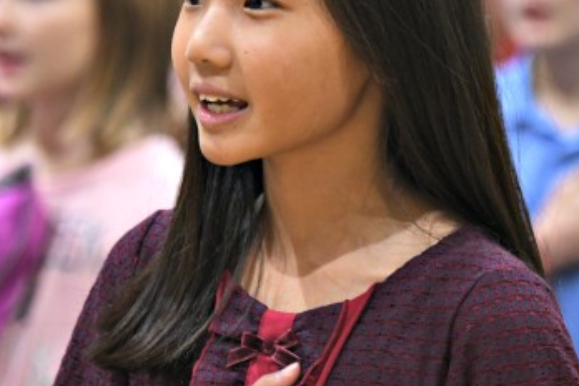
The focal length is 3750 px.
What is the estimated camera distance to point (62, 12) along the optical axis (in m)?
7.33

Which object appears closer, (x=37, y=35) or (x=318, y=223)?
(x=318, y=223)

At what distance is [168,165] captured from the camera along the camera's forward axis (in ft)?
22.8

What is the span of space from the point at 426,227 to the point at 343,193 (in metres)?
0.11

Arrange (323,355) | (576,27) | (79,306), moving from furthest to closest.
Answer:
(576,27)
(79,306)
(323,355)

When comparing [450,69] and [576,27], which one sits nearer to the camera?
[450,69]

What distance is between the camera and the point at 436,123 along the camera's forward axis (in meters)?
4.46

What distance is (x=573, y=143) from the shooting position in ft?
26.2

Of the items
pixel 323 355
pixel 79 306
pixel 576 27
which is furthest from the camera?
pixel 576 27

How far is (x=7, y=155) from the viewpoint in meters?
7.71

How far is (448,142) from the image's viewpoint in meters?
4.48

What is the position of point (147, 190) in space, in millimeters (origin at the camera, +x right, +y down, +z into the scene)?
(-261, -5, 6900)

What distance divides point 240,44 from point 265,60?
35 mm

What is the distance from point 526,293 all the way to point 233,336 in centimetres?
40

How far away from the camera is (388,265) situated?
4.46 meters

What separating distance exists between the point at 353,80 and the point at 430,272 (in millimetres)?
253

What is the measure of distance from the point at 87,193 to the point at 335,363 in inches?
105

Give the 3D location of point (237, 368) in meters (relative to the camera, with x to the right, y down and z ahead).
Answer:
(-0.06, 0.21, 4.48)

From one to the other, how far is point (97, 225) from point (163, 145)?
34 cm

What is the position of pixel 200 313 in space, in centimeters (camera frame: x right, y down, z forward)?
(-11, 15, 459)

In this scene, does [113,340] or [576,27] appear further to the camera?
[576,27]

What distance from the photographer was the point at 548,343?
4.23 m

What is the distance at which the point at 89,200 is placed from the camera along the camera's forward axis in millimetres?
6939
